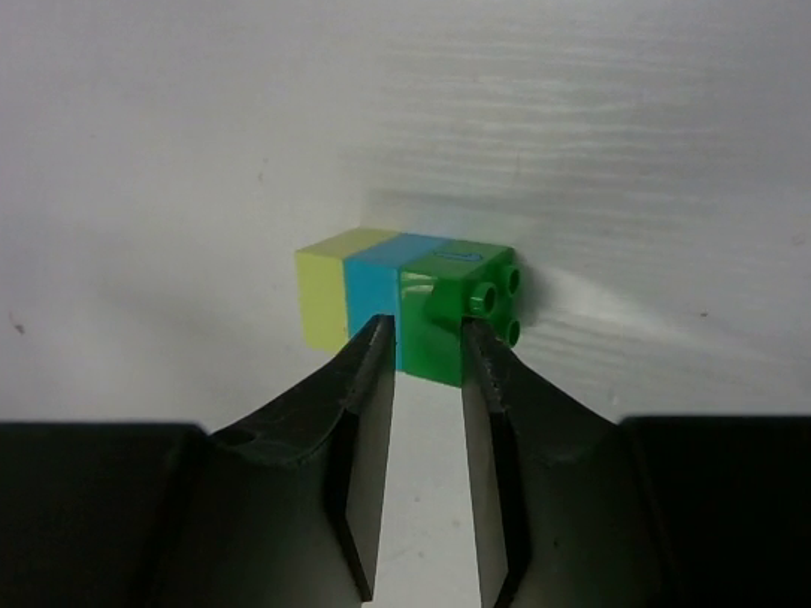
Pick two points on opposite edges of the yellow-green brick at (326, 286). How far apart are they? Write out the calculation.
True size ≈ 3.8 cm
Opposite edges: (304, 334), (354, 228)
Size in pixels = √((354 − 304)² + (334 − 228)²) = 117 px
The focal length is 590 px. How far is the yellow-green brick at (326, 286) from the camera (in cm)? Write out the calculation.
Depth = focal length × true size / size in pixels = 590 × 3.8 / 117 = 19.2 cm
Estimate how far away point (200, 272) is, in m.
0.254
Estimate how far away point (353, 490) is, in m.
0.095
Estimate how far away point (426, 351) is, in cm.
16.0
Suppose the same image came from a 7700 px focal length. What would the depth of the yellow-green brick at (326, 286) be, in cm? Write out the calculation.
Depth = focal length × true size / size in pixels = 7700 × 3.8 / 117 = 250.1 cm
